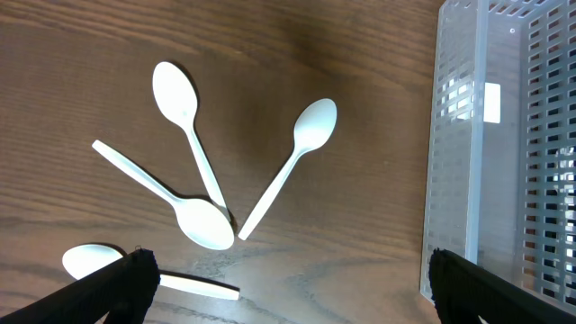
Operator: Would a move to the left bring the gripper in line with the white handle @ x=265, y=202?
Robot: yes
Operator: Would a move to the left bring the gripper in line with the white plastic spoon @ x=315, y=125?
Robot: no
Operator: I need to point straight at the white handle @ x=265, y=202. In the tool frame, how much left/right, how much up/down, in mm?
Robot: left: 25 millimetres, then down: 93 millimetres
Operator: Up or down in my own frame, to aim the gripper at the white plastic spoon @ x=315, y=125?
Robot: down
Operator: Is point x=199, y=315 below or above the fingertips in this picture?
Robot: below
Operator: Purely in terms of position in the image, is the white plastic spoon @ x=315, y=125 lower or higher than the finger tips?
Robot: higher
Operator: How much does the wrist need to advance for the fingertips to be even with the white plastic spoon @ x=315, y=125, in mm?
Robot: 218 millimetres
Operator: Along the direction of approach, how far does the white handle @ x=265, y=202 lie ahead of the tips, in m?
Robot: 0.176 metres
